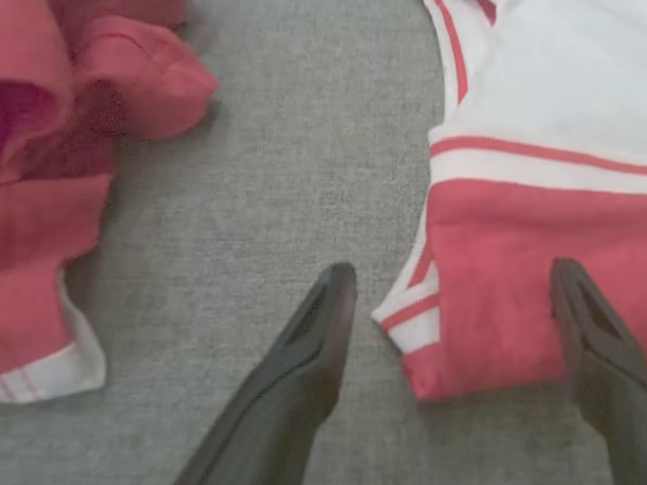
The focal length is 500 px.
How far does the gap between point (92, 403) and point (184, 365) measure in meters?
0.020

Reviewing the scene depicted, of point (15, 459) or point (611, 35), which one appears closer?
point (15, 459)

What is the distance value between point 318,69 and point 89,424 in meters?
0.119

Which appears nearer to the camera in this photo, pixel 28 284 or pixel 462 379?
pixel 462 379

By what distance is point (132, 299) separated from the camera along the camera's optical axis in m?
0.131

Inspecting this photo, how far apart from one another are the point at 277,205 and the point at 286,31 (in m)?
0.079

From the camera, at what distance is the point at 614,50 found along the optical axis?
0.142 meters

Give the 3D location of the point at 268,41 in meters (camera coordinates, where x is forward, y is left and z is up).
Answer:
(0.182, 0.019, 0.071)

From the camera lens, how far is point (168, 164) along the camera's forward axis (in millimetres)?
153

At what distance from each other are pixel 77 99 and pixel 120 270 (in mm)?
42

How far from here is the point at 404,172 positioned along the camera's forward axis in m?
0.139

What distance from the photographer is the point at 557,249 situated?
10.6cm

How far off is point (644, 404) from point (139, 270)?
4.57 inches

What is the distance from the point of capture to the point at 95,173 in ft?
0.462

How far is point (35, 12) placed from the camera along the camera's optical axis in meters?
0.111

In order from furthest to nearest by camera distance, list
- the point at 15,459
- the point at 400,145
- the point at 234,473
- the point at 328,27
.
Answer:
1. the point at 328,27
2. the point at 400,145
3. the point at 15,459
4. the point at 234,473

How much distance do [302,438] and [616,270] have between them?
7.5cm

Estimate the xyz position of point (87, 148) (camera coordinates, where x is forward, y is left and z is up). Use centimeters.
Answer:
(14.3, 5.9, 2.4)

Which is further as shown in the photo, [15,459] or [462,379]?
[15,459]

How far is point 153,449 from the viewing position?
112 mm

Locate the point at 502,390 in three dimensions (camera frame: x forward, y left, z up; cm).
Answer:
(10.4, -3.9, -3.3)

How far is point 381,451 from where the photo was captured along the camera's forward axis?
104 millimetres

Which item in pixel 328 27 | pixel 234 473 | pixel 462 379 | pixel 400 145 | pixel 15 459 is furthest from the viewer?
pixel 328 27
